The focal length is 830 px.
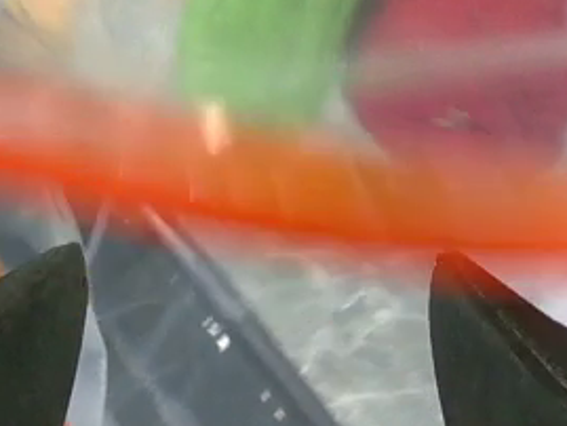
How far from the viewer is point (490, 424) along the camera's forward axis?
10.6 cm

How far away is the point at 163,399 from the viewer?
45.7 cm

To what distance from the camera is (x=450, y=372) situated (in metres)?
0.130

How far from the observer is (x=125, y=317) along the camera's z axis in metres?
0.456

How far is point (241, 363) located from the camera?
0.413m

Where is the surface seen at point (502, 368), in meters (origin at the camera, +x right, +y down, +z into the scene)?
(0.026, 0.018, 0.099)

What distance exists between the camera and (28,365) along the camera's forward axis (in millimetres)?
119

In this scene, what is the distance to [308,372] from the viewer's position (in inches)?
15.22

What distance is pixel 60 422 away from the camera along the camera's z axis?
135mm

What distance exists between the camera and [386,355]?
0.354m

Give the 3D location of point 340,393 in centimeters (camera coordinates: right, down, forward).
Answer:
(2.5, 8.0, 37.7)

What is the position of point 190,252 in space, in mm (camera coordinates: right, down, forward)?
(-46, 19, 414)
